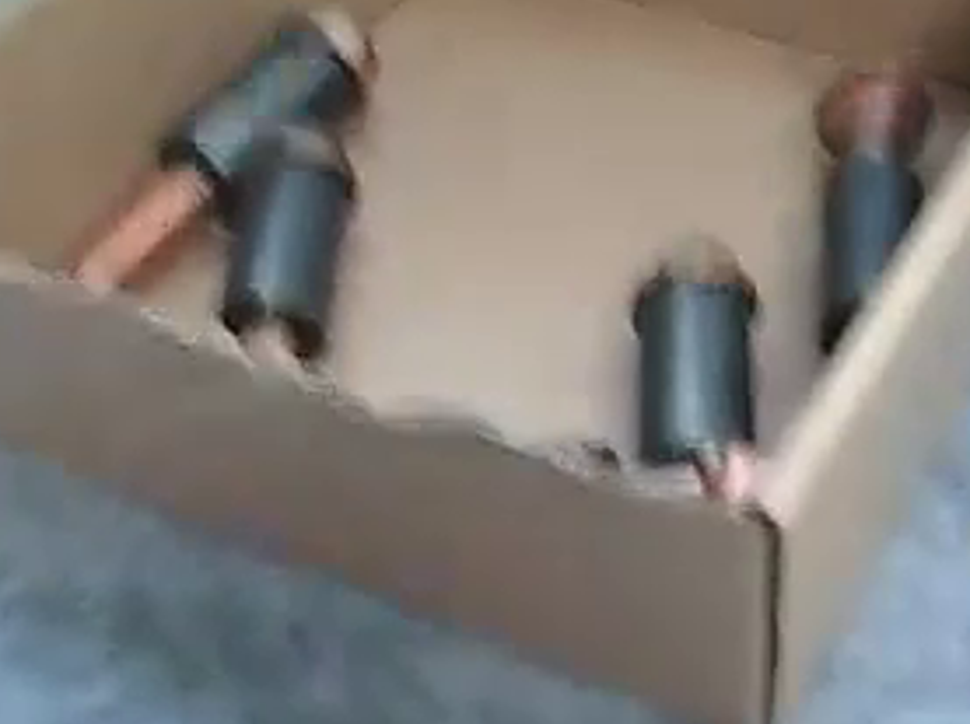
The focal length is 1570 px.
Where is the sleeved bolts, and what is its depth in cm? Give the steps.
Position in the image: (688, 362)
Opposite edges: (637, 368), (749, 371)
Size in the image = sqrt((749 - 637)^2 + (371 - 368)^2) = 112 px
Physical size: about 1.7 cm
Distance = focal length * physical size / size in the image = 1570 * 1.7 / 112 = 23.8 cm
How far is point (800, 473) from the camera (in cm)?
17.7
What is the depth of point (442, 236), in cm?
27.8
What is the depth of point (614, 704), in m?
0.218
